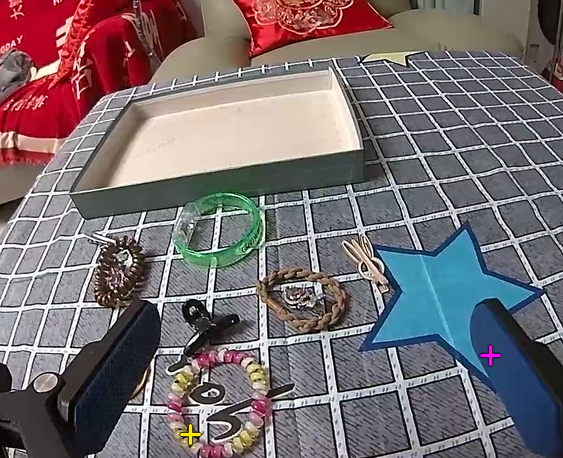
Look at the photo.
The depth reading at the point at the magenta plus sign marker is 3.4 inches.
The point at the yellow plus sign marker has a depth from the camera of 7.5 inches.
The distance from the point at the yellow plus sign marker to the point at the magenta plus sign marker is 6.9 inches.
